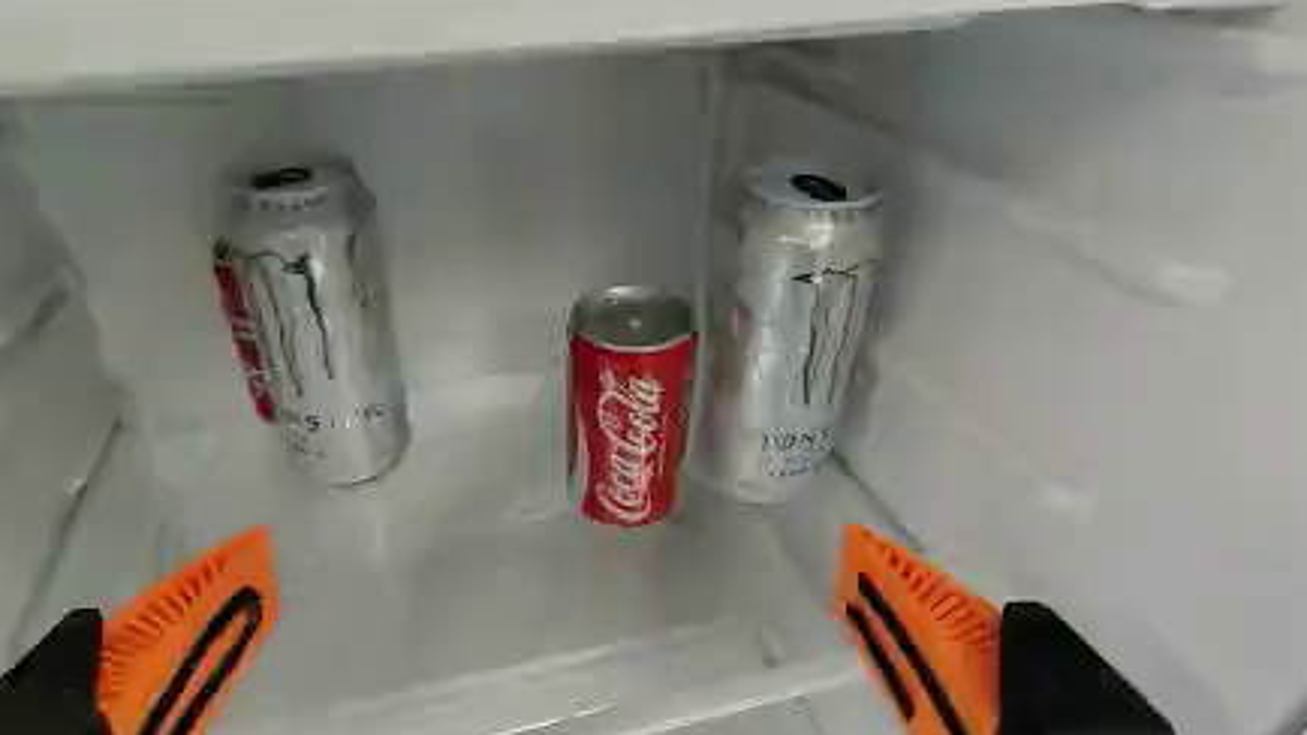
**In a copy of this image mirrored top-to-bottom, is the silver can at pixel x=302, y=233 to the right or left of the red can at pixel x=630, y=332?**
Left.

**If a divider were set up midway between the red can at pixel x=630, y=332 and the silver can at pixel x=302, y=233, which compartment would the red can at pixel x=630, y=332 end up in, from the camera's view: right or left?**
Right.

